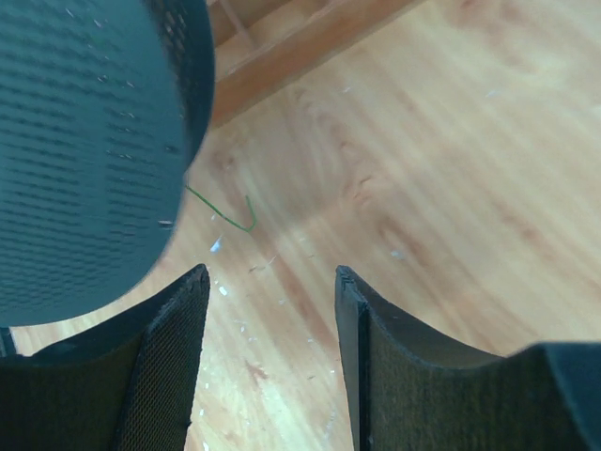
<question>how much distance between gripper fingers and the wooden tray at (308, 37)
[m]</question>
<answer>0.295 meters</answer>
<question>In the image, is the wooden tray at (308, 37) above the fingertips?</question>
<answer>yes</answer>
